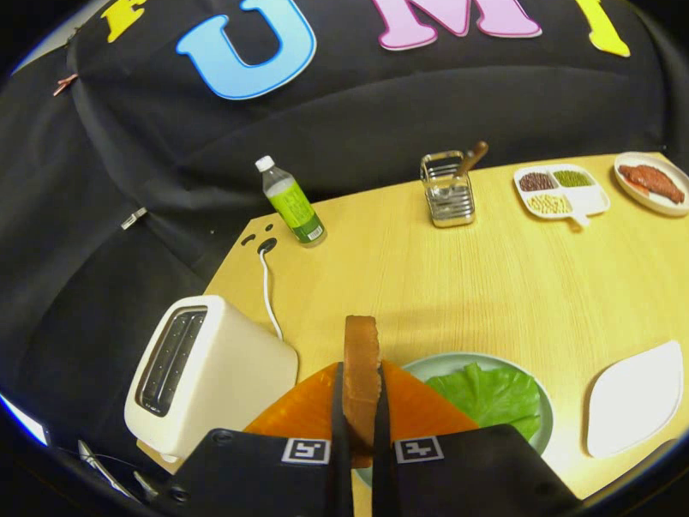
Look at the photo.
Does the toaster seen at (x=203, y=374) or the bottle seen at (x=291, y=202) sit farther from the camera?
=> The bottle.
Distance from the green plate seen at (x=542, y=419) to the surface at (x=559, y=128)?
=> Approx. 65.8cm.
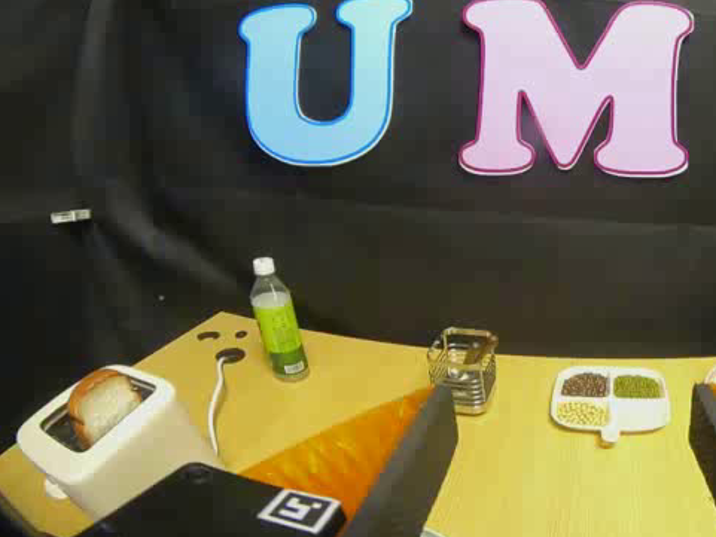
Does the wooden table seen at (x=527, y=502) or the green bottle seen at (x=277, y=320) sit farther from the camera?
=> The green bottle.
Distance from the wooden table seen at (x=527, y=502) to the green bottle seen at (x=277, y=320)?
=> Approx. 44.3cm.
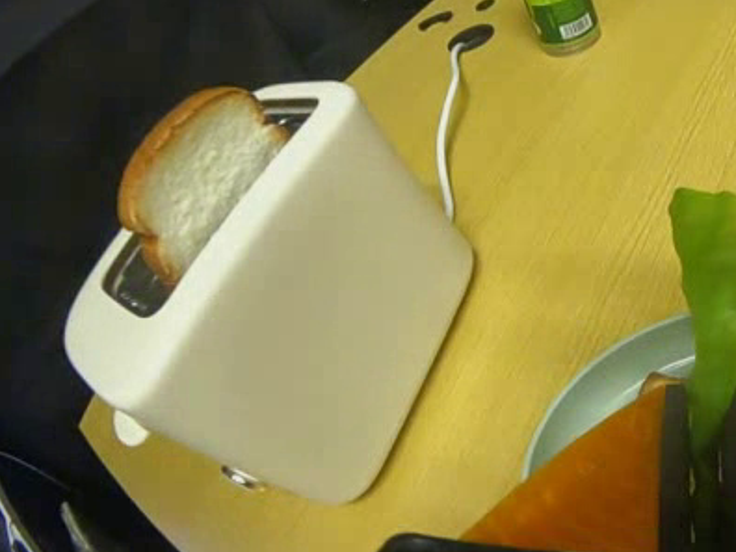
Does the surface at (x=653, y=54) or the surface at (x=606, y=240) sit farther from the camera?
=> The surface at (x=653, y=54).
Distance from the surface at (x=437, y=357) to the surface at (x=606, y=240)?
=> Approx. 14.0cm.
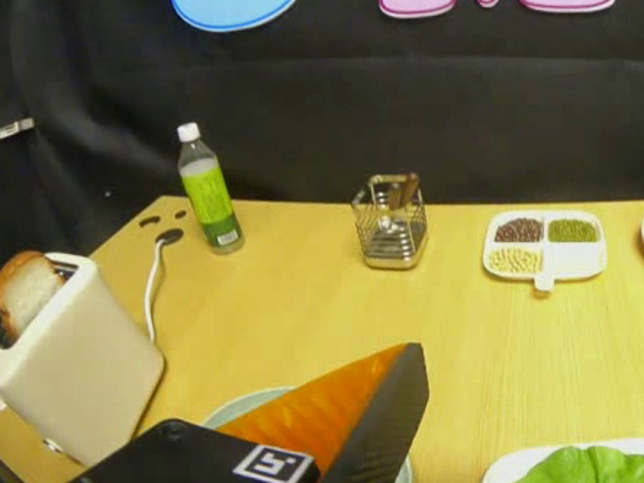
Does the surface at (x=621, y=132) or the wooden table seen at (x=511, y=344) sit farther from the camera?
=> The surface at (x=621, y=132).
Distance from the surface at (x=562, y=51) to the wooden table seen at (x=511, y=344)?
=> Approx. 50.0cm.
